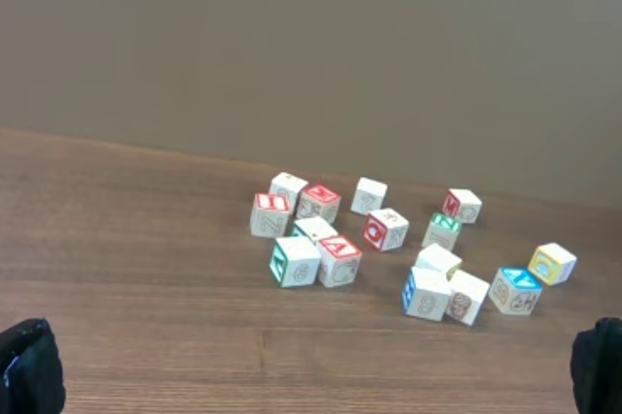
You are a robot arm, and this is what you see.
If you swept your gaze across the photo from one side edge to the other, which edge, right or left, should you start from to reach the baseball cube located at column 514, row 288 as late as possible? left
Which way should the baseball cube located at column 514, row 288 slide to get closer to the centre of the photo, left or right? left
